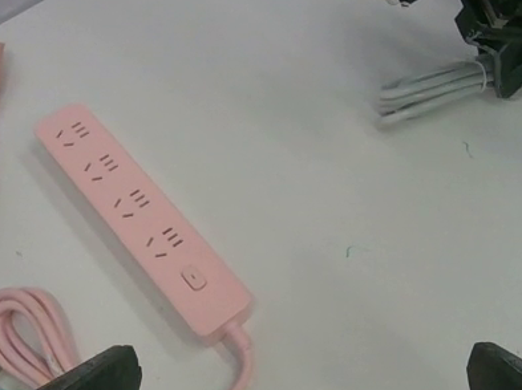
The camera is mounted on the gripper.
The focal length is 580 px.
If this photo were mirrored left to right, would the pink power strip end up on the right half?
yes
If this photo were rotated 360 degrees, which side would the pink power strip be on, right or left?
left
